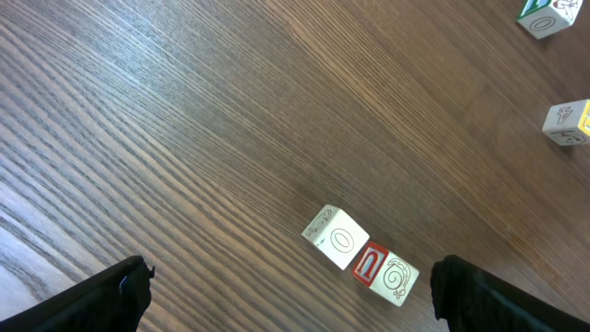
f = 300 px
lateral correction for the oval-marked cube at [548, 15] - right
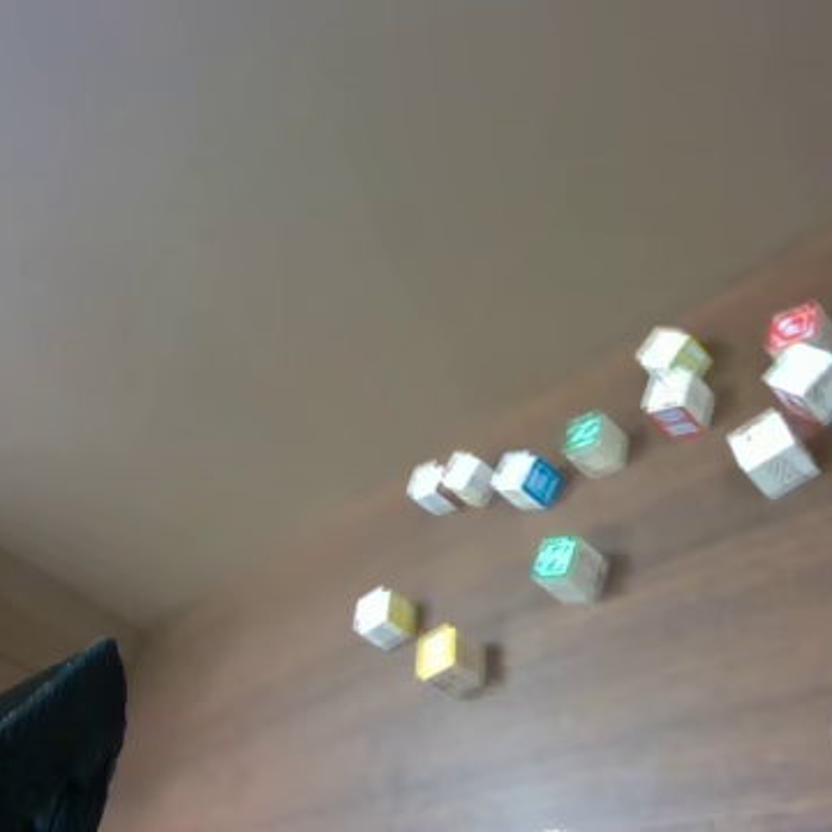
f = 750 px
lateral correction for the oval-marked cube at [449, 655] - left
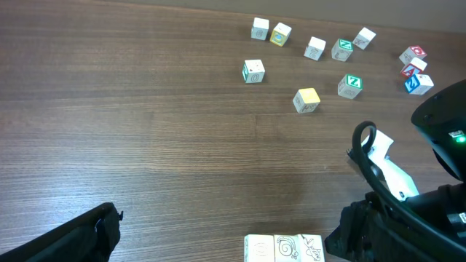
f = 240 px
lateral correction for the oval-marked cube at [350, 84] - right
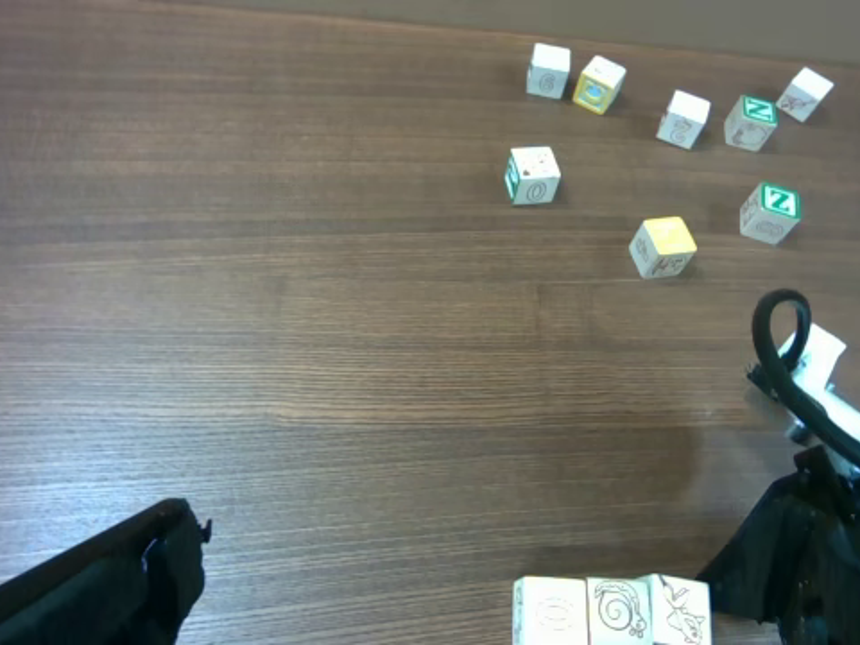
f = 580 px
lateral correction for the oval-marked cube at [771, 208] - right
